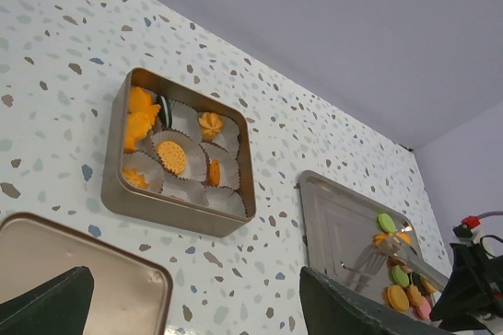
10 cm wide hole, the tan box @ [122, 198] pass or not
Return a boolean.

false

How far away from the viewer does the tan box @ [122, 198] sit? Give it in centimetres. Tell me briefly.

About 38.9 cm from the camera.

